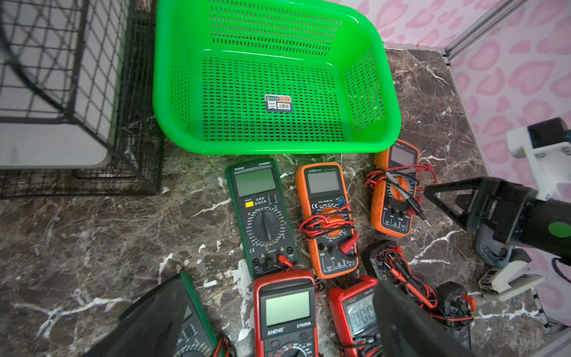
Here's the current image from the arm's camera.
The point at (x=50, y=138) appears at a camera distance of 15.2 centimetres.
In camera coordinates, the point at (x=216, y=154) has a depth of 25.3 centimetres.
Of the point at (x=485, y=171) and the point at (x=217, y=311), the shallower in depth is the point at (x=217, y=311).
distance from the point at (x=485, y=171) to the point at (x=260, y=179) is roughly 58.7 centimetres
